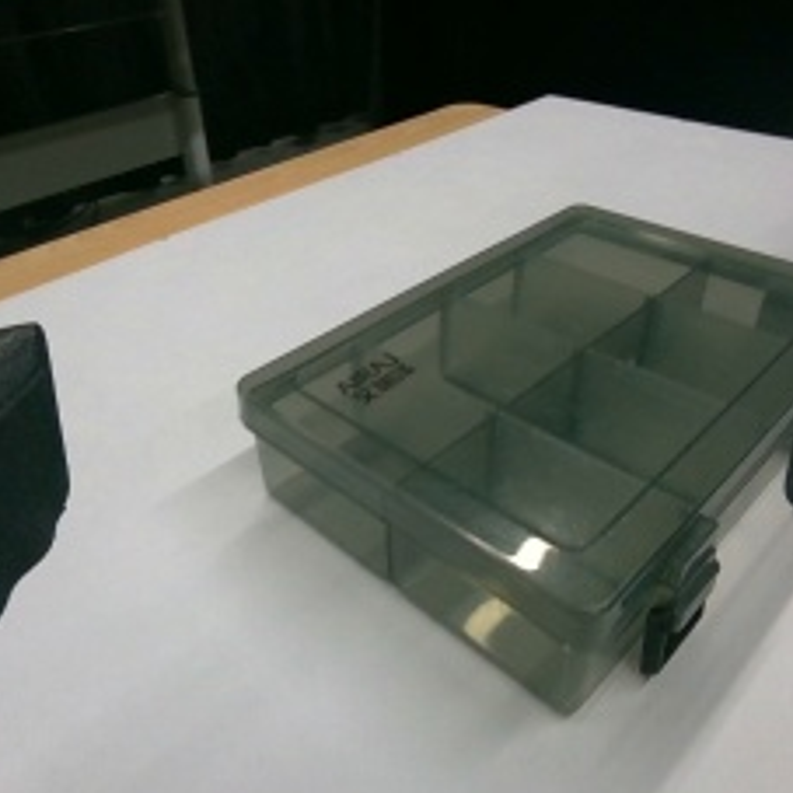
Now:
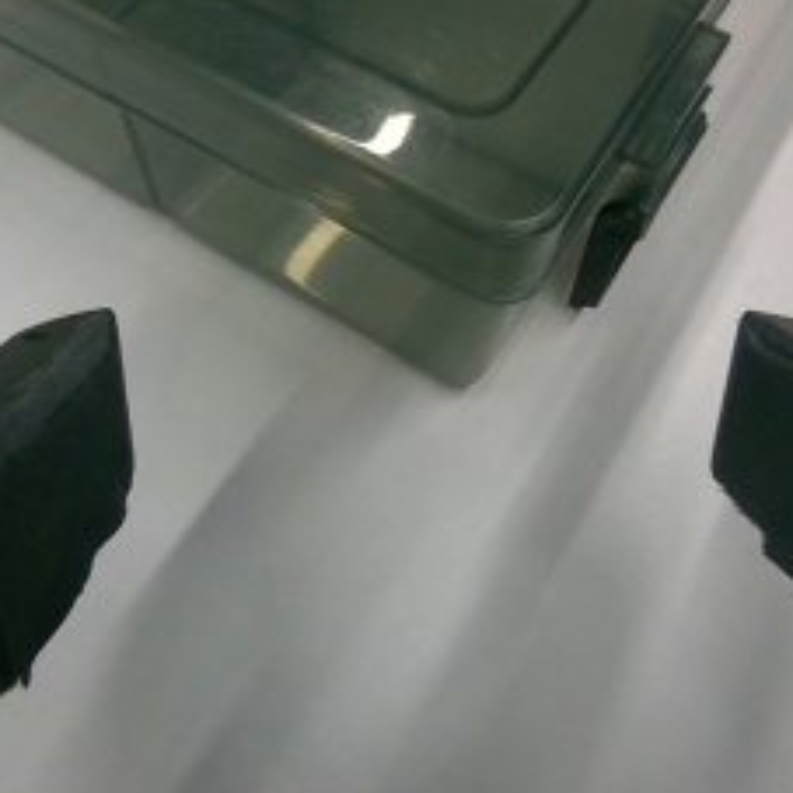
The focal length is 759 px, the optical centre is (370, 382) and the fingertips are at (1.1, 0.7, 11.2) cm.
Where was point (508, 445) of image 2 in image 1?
[595, 758]
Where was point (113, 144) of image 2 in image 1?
[371, 540]
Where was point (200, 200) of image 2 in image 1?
[417, 578]
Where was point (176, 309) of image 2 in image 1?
[392, 640]
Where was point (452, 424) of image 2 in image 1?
[558, 738]
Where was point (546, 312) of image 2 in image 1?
[627, 674]
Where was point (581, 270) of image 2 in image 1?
[644, 648]
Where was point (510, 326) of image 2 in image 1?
[598, 675]
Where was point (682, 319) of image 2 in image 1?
[721, 693]
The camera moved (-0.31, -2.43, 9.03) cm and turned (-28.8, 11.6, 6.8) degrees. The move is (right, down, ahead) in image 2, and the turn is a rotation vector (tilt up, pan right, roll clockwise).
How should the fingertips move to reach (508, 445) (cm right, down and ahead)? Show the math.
Same point in image 1: (595, 758)
Lens distortion: small
Without the rotation = (595, 758) rotated by (28.8, -11.6, -6.8) degrees = (435, 327)
Shift in y = 327 - 445 = -118 px
Pixels from centre = 327 - 382 = -55 px
Depth = (focal length · move down - pixels from centre · move ahead) / shift = (759 · (-2.43) - (-55) · 9.03) / (-118) = (-1844.37 - (-496.65)) / (-118) = -1347.72 / (-118) = 11.4 cm
Right of the camera = (x - centre x) · depth / focal length = (508 - 370) · 11.4 / 759 = 2.1 cm
Down from the camera = (y - centre y) · depth / focal length = (445 - 382) · 11.4 / 759 = 0.9 cm
Offset = (right, down, depth) - fingertips = (2.1, 0.9, 11.4) - (1.1, 0.7, 11.2) = (1.0, 0.2, 0.2) cm
Between the fingers? yes
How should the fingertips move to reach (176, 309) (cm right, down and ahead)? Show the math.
Same point in image 1: (392, 640)
Lens distortion: small
Without the rotation = (392, 640) rotated by (28.8, -11.6, -6.8) degrees = (243, 253)
Shift in x = 243 - 176 = 67 px
Pixels from centre = 243 - 370 = -127 px
Depth = (focal length · move right - pixels from centre · move ahead) / shift = (759 · (-0.31) - (-127) · 9.03) / 67 = (-235.29 - (-1146.81)) / 67 = 911.52 / 67 = 13.6 cm
Right of the camera = (x - centre x) · depth / focal length = (176 - 370) · 13.6 / 759 = -3.5 cm
Down from the camera = (y - centre y) · depth / focal length = (309 - 382) · 13.6 / 759 = -1.3 cm
Offset = (right, down, depth) - fingertips = (-3.5, -1.3, 13.6) - (1.1, 0.7, 11.2) = (-4.6, -2.0, 2.4) cm
Between the fingers? no
